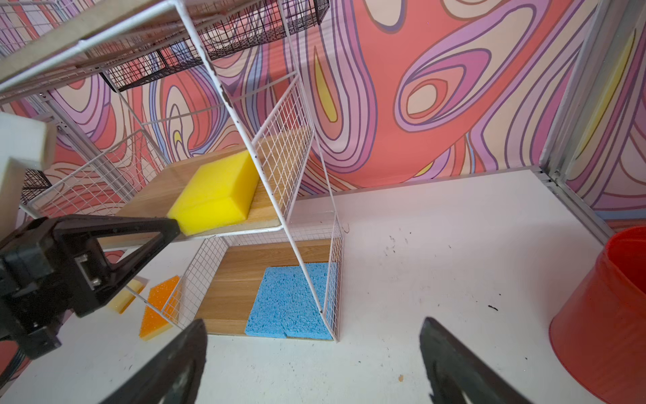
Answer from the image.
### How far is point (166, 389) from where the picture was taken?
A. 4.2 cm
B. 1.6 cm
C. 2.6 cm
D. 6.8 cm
D. 6.8 cm

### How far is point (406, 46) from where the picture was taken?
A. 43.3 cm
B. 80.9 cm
A. 43.3 cm

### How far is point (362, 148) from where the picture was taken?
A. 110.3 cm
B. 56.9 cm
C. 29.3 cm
B. 56.9 cm

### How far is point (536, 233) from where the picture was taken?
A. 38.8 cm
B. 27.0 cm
A. 38.8 cm

